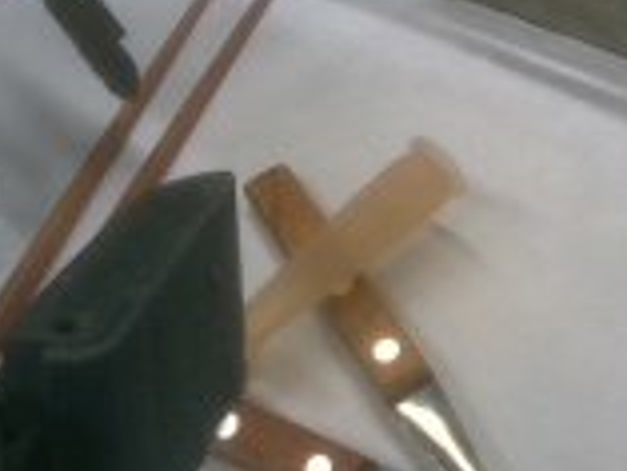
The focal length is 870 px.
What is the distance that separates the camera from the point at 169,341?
81 millimetres

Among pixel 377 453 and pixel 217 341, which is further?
pixel 377 453

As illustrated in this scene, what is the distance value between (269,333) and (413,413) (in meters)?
0.044

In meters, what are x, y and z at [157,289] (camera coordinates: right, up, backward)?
(-0.013, -0.005, -0.078)

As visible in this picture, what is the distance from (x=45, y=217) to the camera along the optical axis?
11.90 inches

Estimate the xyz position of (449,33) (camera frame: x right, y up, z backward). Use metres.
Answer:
(0.051, 0.075, -0.314)

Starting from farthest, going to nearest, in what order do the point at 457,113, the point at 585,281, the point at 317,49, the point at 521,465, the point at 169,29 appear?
the point at 169,29 > the point at 317,49 > the point at 457,113 > the point at 585,281 > the point at 521,465

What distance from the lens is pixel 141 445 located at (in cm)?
7.6

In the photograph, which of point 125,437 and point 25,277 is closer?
point 125,437

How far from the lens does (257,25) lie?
354 mm

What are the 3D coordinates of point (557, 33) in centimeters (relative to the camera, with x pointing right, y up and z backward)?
(8.6, 7.1, -29.4)

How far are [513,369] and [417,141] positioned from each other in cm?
6.9

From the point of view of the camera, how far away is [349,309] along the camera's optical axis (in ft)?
0.721

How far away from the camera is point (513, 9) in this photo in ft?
1.000

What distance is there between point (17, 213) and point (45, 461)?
0.251 meters

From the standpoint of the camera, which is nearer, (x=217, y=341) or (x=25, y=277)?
(x=217, y=341)

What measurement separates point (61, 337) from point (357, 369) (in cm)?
15.4

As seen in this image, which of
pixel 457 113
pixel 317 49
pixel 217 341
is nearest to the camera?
pixel 217 341

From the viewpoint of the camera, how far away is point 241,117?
0.312m

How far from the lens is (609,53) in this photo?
0.279 metres

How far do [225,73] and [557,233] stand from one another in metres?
0.156

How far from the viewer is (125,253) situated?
0.085 m

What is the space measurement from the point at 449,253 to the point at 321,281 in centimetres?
4.0
